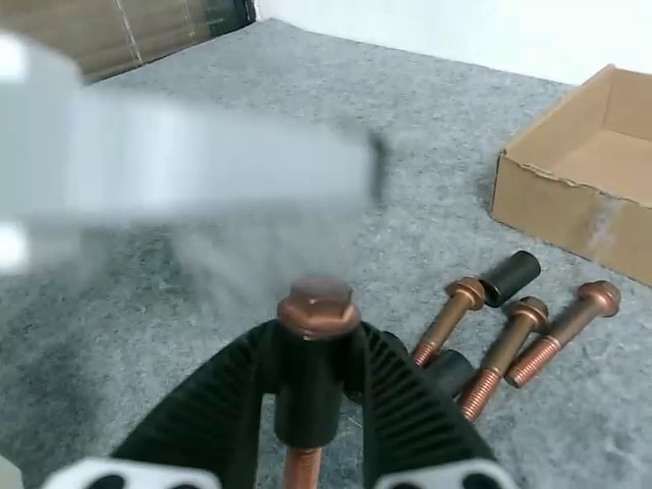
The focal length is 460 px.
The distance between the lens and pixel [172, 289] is 29.0cm.
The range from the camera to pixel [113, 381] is 24.4cm.
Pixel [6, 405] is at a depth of 24.0cm.
